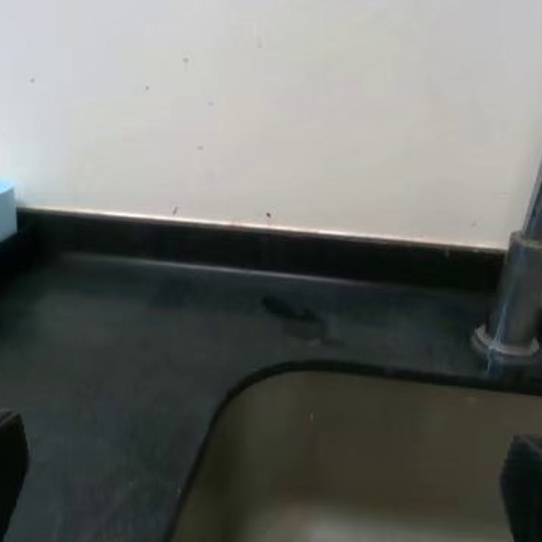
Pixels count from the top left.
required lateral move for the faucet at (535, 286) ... right
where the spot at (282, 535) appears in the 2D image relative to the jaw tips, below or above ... below
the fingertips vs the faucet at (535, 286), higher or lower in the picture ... lower
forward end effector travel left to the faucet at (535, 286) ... 0.264 m
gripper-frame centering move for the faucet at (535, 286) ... right by 0.204 m; down by 0.111 m
